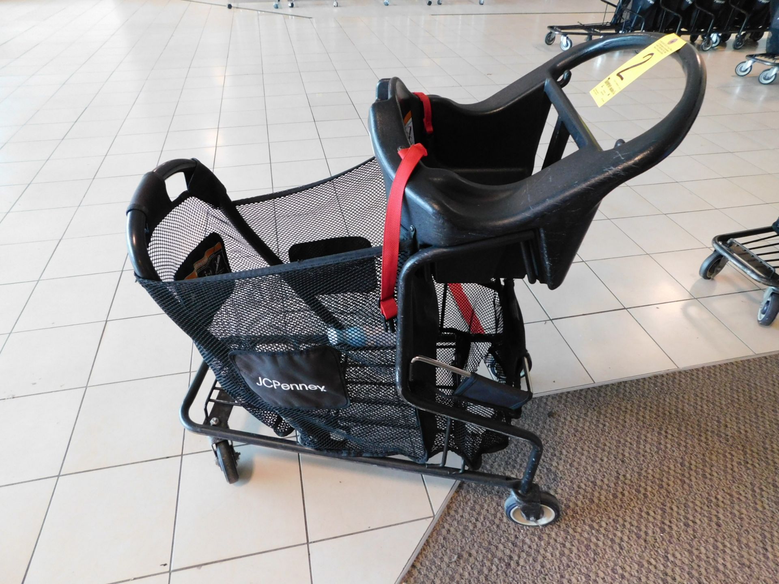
length the yellow auction tag please
Roughly is fine.
16 cm
In this picture, how far from the camera is the yellow auction tag? Roughly is fine.
86 cm
